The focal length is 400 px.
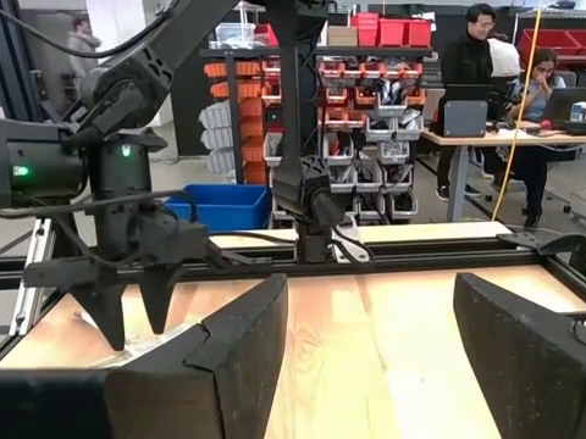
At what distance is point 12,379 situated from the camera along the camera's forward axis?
1.45 inches

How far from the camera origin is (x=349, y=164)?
7.115ft

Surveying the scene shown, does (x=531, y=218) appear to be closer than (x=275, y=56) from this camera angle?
No

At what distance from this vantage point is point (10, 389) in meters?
0.04

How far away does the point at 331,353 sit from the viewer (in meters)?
0.45

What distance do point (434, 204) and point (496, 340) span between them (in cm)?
306.4

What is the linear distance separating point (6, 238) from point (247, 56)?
2.06 meters

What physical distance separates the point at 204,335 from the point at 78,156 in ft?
1.20

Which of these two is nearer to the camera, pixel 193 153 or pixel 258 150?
pixel 258 150

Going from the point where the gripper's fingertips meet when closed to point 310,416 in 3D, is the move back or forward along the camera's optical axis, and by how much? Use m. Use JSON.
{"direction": "forward", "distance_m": 0.258}

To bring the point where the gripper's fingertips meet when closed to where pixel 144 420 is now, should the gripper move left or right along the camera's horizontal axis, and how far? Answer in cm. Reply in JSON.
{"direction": "left", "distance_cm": 3.6}

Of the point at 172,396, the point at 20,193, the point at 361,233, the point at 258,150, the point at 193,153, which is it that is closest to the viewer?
the point at 172,396

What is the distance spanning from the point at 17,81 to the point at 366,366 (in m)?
0.53

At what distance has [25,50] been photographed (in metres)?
0.51

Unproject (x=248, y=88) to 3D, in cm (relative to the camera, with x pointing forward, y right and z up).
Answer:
(249.3, -27.1, 81.8)

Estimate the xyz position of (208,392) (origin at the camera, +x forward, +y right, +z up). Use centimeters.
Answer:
(5.6, -1.2, -2.4)

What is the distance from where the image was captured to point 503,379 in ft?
0.25

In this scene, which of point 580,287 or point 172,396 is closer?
point 172,396

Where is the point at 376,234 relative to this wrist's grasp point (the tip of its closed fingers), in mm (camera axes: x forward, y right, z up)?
(615, 135, -9)

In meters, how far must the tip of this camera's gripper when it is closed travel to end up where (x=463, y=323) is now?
0.03

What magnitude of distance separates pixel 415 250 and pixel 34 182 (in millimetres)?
518

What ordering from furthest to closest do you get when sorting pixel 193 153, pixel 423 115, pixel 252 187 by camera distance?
pixel 193 153 > pixel 252 187 > pixel 423 115

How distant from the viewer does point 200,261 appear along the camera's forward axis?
628mm

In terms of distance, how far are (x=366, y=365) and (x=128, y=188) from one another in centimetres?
30.5

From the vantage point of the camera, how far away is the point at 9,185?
13.69 inches

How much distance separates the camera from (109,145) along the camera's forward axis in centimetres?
38.4

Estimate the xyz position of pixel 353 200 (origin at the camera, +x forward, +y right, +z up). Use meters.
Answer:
(2.245, 0.351, 0.108)
